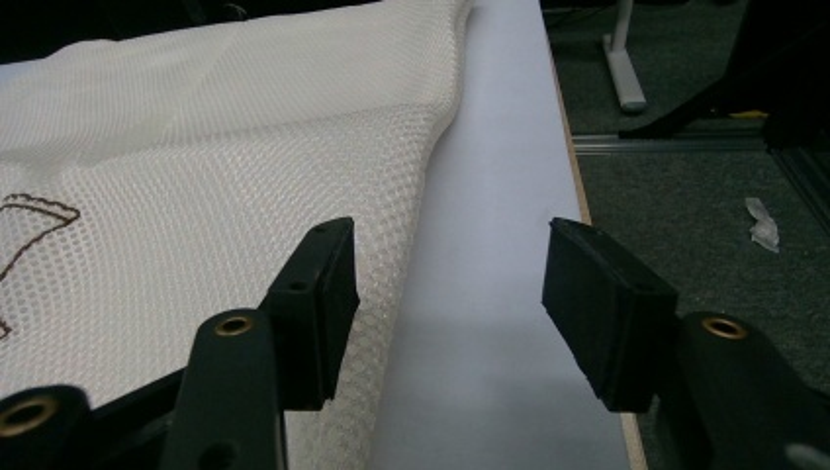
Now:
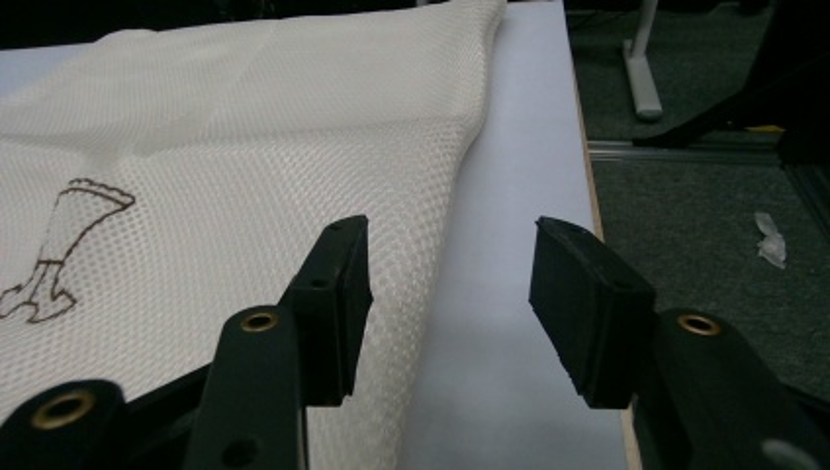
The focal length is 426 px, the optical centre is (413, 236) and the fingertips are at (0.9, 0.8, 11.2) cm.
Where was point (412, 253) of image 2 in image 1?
[372, 252]
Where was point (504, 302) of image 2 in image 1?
[486, 301]
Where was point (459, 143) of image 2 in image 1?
[427, 131]
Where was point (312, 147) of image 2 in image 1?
[265, 144]
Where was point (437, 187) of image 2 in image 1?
[402, 177]
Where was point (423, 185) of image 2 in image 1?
[386, 175]
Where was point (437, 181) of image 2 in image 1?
[402, 170]
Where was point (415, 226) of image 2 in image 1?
[377, 221]
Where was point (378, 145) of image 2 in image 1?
[337, 137]
